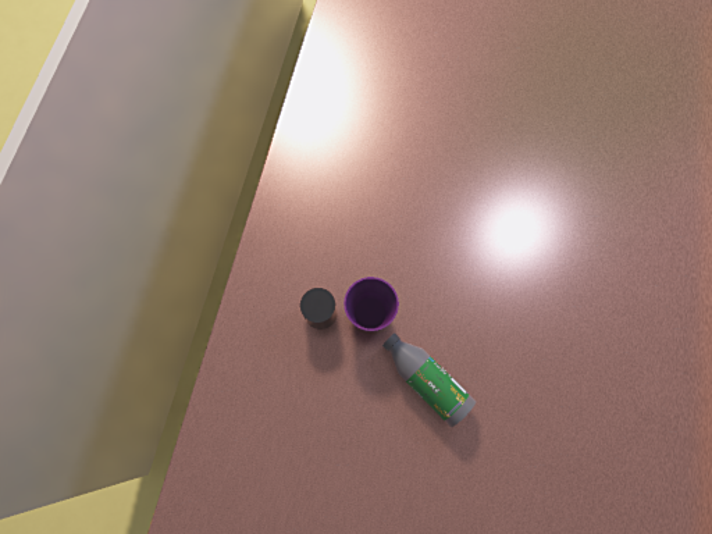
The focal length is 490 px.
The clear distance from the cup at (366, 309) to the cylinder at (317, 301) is 1.7 cm.
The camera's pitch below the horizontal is 73°.
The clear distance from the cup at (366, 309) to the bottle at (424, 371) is 1.9 cm.
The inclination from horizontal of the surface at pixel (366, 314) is 0°.
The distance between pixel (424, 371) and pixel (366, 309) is 15.4 cm.
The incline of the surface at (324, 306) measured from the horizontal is 1°.
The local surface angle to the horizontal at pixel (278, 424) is 0°.
